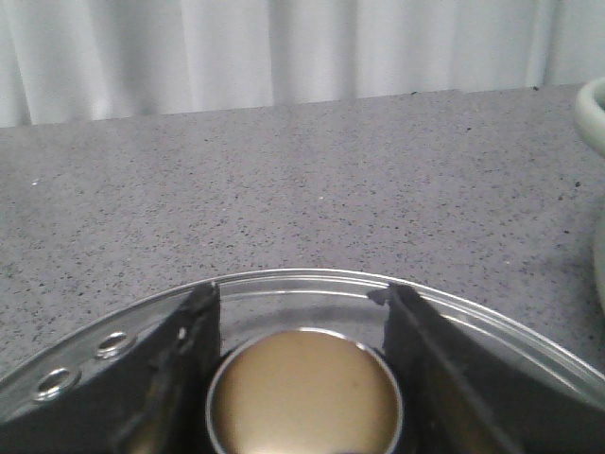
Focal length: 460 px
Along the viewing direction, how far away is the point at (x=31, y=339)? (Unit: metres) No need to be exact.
Estimated at 0.26 metres.
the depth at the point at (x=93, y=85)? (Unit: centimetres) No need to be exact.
Maybe 53 centimetres.
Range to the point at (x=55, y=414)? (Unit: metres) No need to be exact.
The depth is 0.06 metres.
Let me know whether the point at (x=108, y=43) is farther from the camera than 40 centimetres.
Yes.
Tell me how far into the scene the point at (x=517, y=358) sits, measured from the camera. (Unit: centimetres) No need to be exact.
The point at (x=517, y=358) sits about 22 centimetres away.
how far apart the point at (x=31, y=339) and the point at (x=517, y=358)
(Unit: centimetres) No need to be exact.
~25 centimetres
